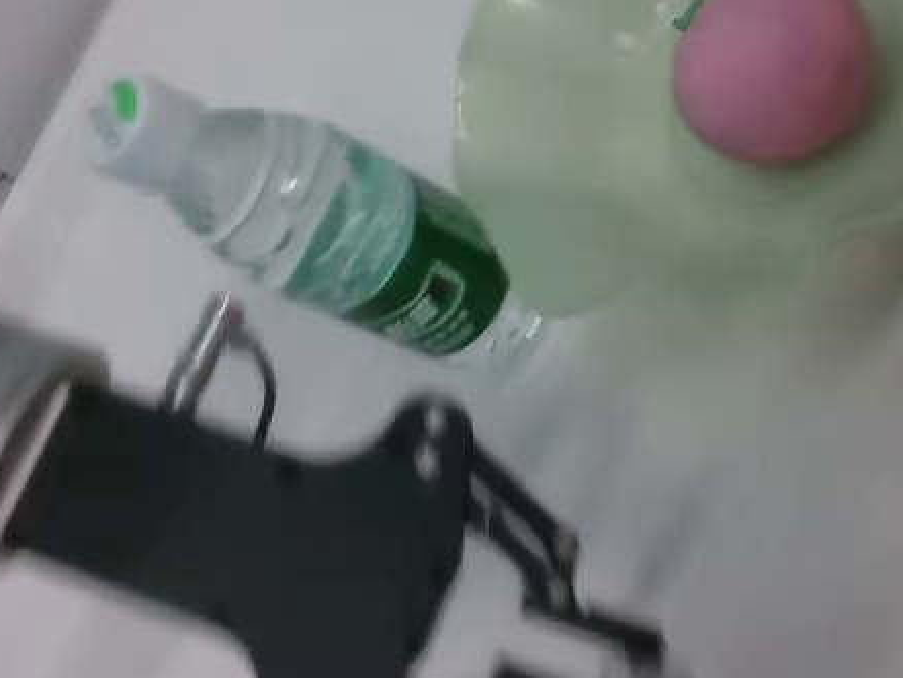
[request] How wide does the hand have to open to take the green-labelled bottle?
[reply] 2.2 in
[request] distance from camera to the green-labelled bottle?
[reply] 15.4 in
